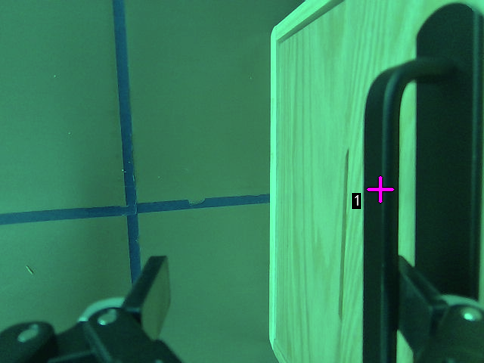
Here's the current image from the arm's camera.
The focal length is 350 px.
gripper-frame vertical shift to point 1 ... Up 0.041 m.
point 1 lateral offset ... Right 0.037 m.
